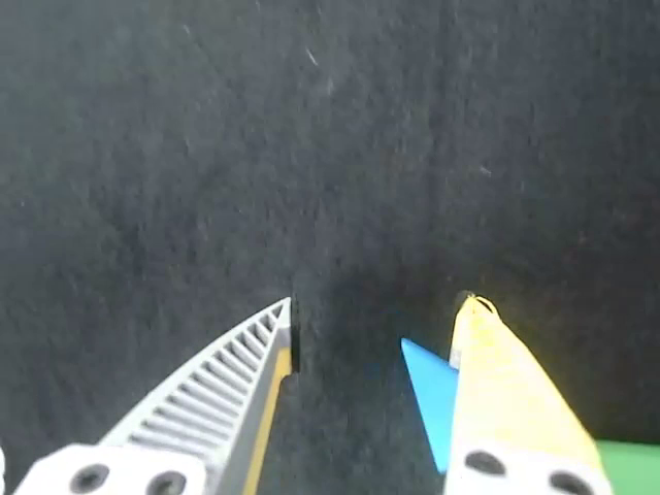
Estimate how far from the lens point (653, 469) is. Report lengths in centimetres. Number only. 12.5
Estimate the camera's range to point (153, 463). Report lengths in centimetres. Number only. 7.3
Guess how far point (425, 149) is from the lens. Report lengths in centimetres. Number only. 15.2
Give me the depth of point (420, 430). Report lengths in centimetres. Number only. 15.3
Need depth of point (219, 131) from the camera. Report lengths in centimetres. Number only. 16.4
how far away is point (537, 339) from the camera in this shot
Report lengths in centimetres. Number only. 14.6
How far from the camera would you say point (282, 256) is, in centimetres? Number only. 16.0
